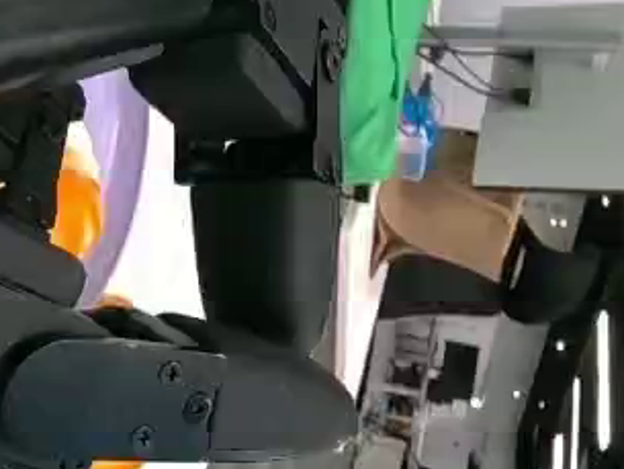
### From this vantage point, how far off is the surface at (584, 160)? (in m) Digits only.
1.37

### From this vantage point, how far off is the surface at (584, 369)? (in m) Digits only.
6.02

### From this vantage point, how far off is the surface at (514, 115)? (in m) Digits only.
1.48

### From this vantage point, how far off is the surface at (399, 58)? (in m) Digits only.
1.02

### From this vantage point, how far off is the surface at (620, 412)? (in m) Digits only.
5.96

